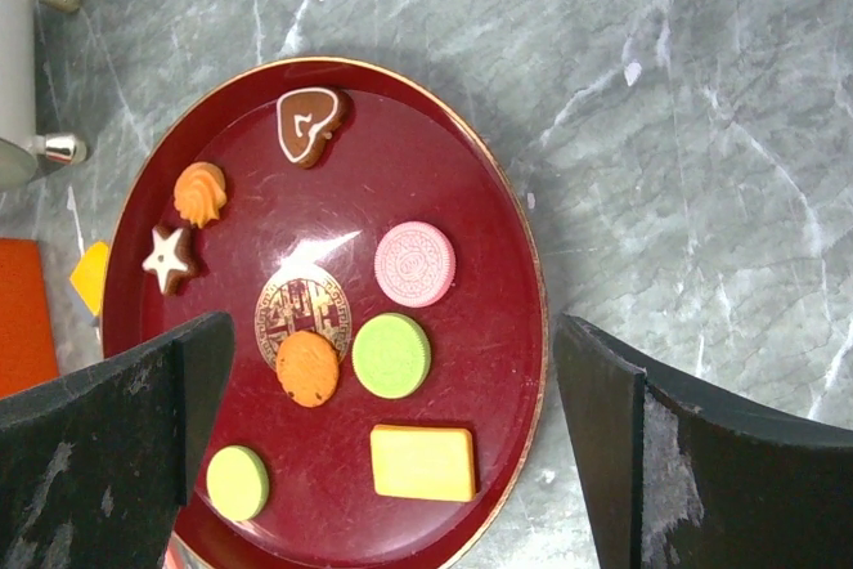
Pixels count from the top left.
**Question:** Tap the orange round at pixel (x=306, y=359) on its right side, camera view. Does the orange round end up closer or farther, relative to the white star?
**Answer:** closer

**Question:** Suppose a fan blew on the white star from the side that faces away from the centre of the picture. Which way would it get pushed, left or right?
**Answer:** right

